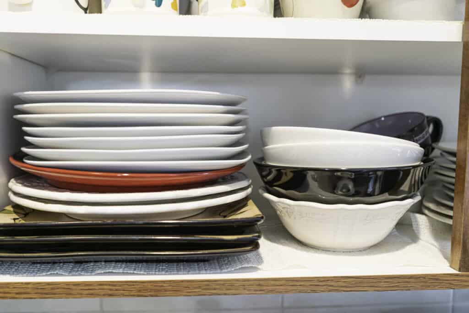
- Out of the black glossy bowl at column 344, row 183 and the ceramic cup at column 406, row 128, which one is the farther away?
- The ceramic cup, it's more distant.
